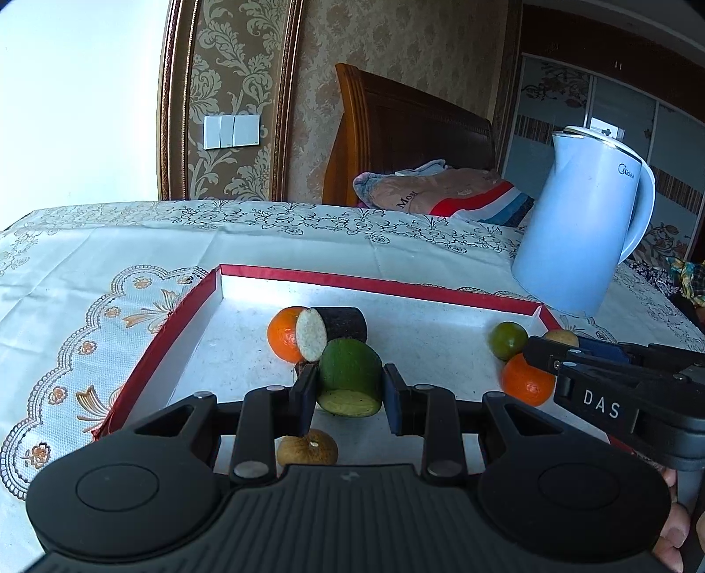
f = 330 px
The depth of the small green lime at (507, 340) is 25.0cm.
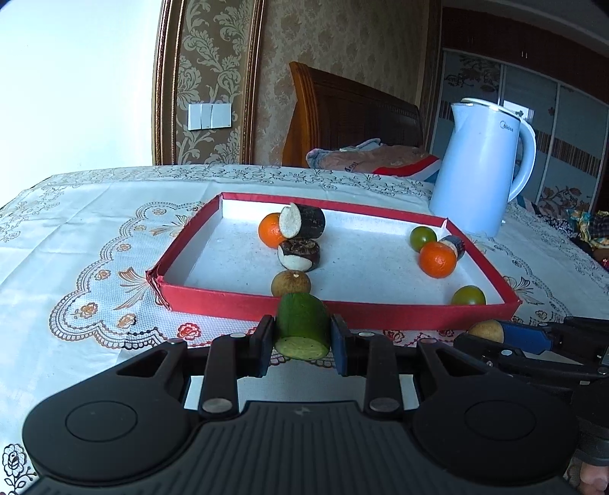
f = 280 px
The depth of the brown fruit at (291, 283) is 21.8cm.
